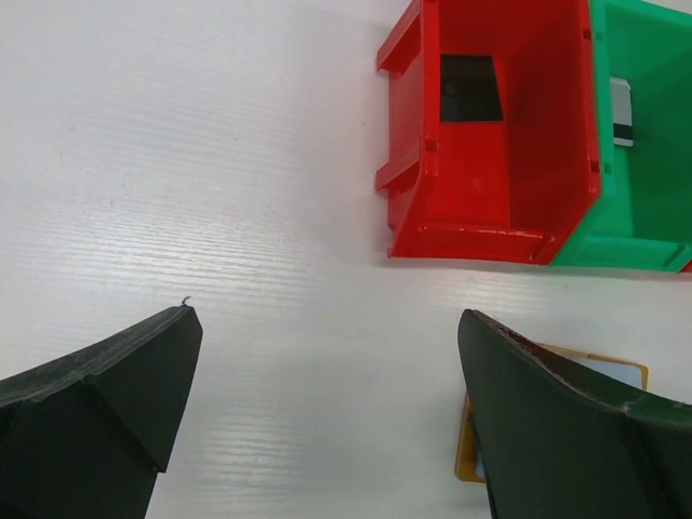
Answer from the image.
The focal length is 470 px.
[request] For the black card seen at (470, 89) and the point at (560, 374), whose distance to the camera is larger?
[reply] Between the black card seen at (470, 89) and the point at (560, 374), the one lying at greater depth is the black card seen at (470, 89).
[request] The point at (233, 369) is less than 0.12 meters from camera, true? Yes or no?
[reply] No.
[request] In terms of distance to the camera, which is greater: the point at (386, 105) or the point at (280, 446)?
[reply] Of the point at (386, 105) and the point at (280, 446), the one farther from the camera is the point at (386, 105).
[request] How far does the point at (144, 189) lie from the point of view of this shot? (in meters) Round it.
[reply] The z-distance from the camera to the point at (144, 189) is 0.28 meters.
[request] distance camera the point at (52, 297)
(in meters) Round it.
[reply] The picture puts the point at (52, 297) at a depth of 0.26 meters.
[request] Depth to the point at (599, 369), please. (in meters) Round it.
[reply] The distance between the lens and the point at (599, 369) is 0.36 meters.
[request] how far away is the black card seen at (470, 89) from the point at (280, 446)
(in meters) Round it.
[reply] As the crow flies, the point at (280, 446) to the black card seen at (470, 89) is 0.29 meters.
